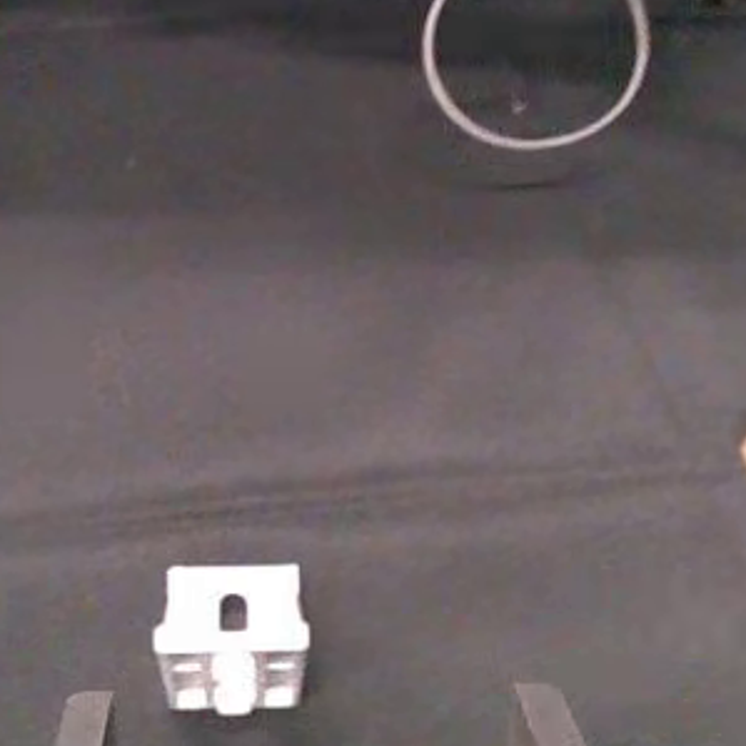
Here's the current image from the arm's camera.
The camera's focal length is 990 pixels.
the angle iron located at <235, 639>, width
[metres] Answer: 0.035 m.
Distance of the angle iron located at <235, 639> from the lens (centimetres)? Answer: 22.6 cm.
